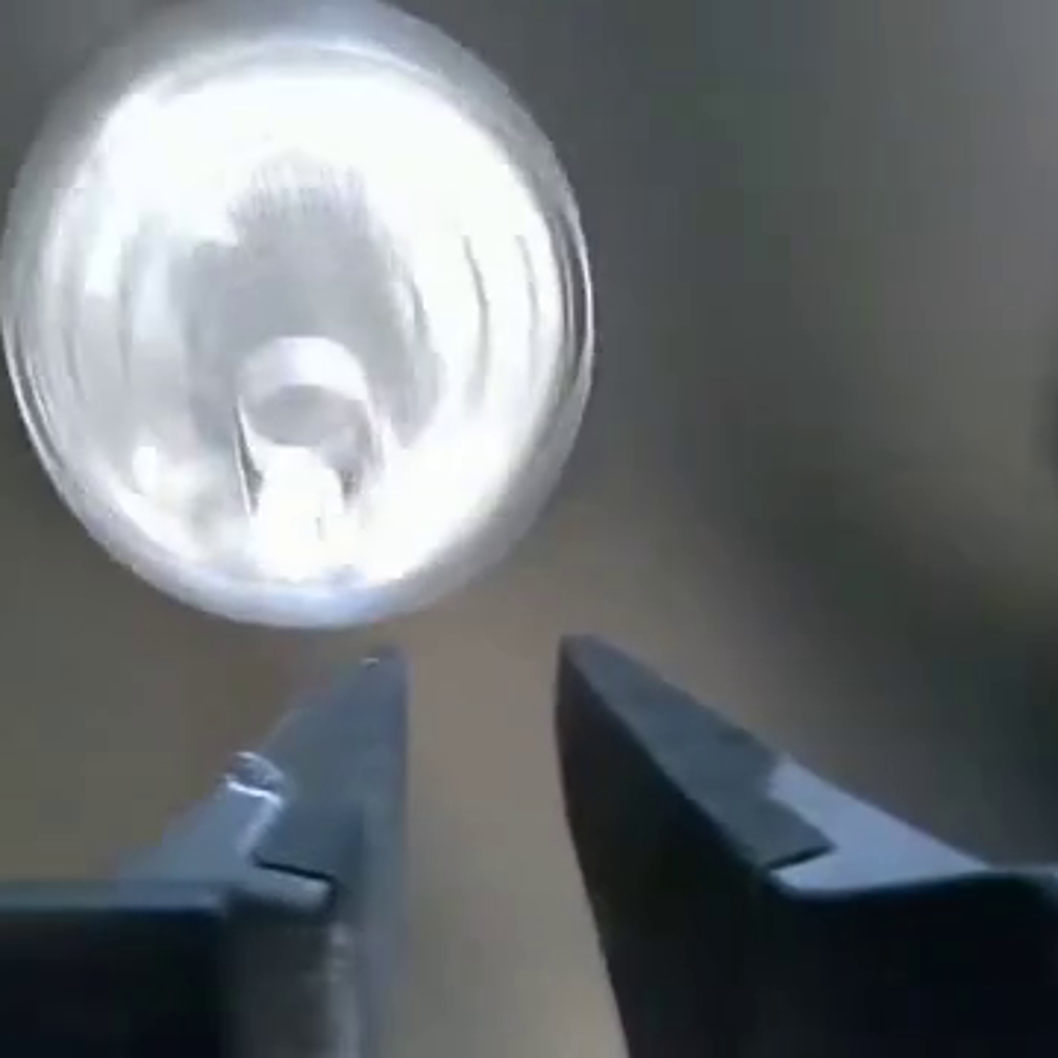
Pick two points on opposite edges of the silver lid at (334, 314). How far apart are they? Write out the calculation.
True size ≈ 11.2 cm
Edges: (1, 314), (592, 314)
Size in pixels = 592 - 1 = 591 px
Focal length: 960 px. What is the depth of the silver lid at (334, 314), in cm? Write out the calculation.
Depth = focal length × true size / size in pixels = 960 × 11.2 / 591 = 18.2 cm
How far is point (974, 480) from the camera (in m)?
0.213
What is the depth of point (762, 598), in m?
0.214
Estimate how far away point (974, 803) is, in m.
0.238
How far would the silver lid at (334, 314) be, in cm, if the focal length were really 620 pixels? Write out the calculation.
Depth = focal length × true size / size in pixels = 620 × 11.2 / 591 = 11.7 cm
